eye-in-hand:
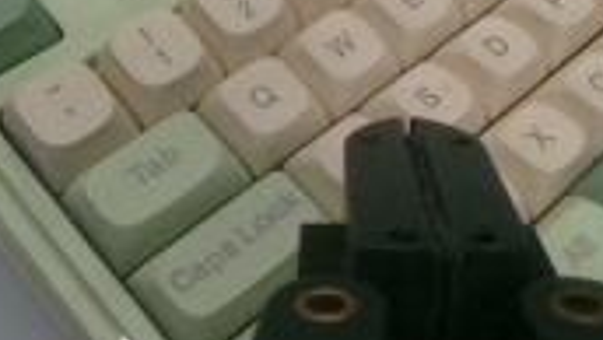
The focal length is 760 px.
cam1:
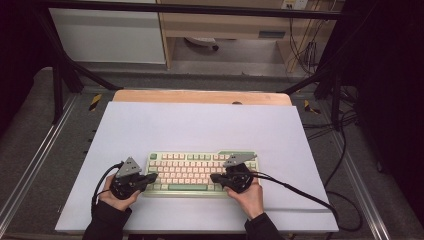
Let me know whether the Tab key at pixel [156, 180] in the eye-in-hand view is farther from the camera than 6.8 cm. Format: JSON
{"estimate": true}
